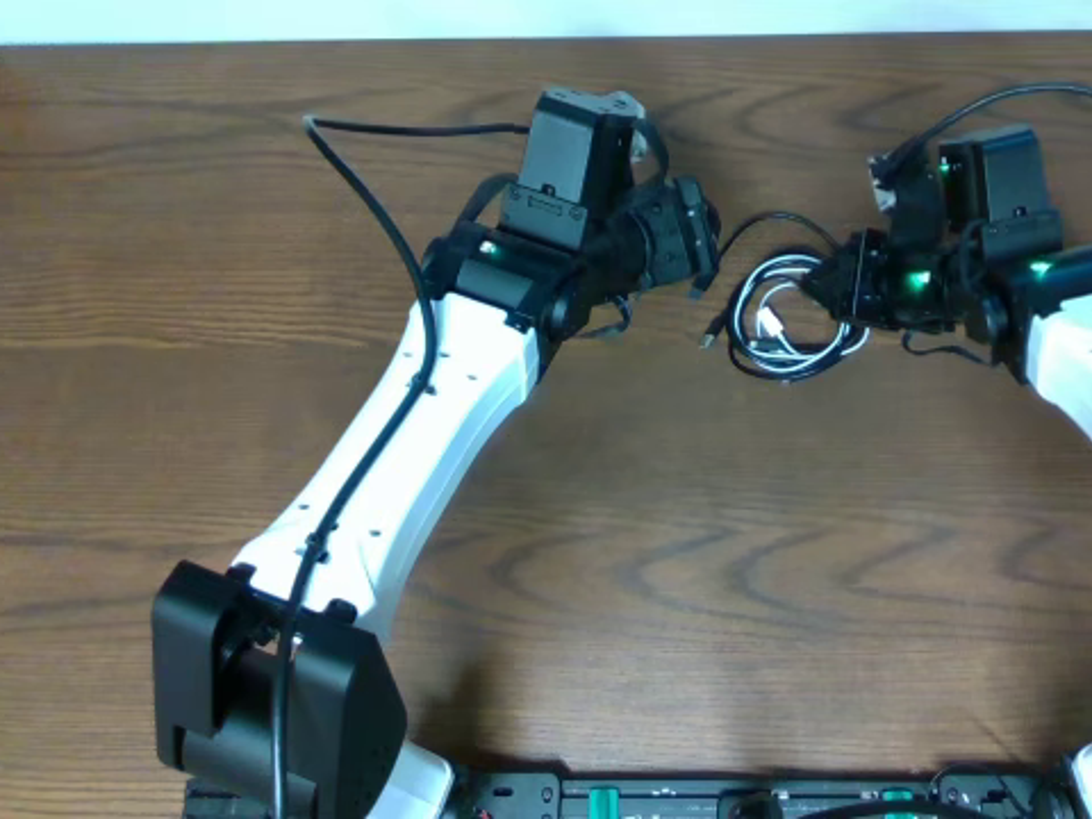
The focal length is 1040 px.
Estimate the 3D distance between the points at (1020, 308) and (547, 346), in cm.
26.9
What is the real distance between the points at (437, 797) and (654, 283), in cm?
36.4
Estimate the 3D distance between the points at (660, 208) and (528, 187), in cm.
12.9
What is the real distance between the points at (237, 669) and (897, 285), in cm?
49.1
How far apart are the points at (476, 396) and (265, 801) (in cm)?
20.3
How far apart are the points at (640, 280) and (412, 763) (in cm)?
33.7
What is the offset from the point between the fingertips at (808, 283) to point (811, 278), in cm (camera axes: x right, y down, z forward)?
0.0, -0.2, -1.0
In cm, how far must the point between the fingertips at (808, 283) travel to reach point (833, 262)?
4.1
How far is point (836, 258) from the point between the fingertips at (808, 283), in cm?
4.5
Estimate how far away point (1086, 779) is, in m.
0.664
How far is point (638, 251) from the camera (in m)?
0.672
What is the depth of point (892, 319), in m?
0.759
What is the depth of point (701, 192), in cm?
70.1
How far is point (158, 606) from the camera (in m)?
0.422
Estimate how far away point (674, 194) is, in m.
0.680
